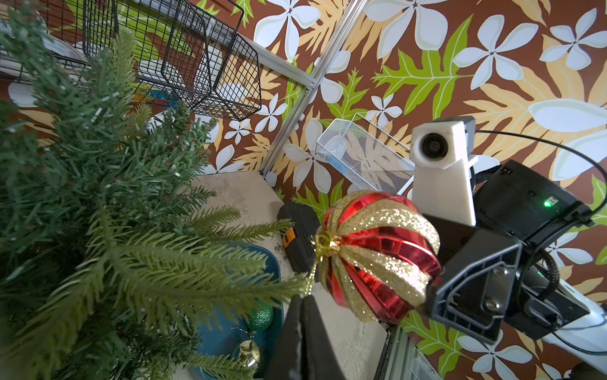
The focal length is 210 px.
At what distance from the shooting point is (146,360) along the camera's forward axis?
16.3 centimetres

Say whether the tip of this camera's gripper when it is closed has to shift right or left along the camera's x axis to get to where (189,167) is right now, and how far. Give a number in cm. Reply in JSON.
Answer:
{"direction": "left", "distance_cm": 8.2}

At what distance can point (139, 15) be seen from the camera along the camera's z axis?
338mm

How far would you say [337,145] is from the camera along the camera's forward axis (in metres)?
0.75

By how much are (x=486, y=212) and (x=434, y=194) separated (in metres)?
0.07

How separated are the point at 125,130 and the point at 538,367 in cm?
91.7

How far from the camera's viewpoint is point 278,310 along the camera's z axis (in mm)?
445

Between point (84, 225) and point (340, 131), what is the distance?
2.135 ft

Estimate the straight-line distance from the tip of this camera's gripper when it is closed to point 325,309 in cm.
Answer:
56.1

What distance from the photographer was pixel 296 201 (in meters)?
0.89

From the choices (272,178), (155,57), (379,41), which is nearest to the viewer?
(155,57)

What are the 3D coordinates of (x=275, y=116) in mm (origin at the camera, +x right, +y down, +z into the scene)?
(-95, -240, 763)

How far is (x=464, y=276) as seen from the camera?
4.62 inches

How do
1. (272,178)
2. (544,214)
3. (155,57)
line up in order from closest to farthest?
1. (544,214)
2. (155,57)
3. (272,178)

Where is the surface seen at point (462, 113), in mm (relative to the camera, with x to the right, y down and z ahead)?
(410, -179, 543)

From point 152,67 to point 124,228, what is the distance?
0.40 meters

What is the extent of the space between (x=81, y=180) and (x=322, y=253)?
0.485 feet

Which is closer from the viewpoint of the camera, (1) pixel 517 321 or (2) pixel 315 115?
(1) pixel 517 321

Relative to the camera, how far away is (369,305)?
0.11 meters

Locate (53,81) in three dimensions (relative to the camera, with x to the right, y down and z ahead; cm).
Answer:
(-12.8, -5.1, 10.8)

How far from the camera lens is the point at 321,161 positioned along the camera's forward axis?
2.616 ft

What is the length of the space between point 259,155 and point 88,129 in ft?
2.42

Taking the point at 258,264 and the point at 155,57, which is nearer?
the point at 258,264

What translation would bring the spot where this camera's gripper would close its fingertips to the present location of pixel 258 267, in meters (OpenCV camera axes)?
(-0.023, -0.012, 0.014)

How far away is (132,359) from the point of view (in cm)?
15.6

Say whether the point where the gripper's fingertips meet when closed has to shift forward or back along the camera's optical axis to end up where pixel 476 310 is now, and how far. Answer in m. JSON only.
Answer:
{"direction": "forward", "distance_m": 0.039}

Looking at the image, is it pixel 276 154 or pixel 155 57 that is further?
pixel 276 154
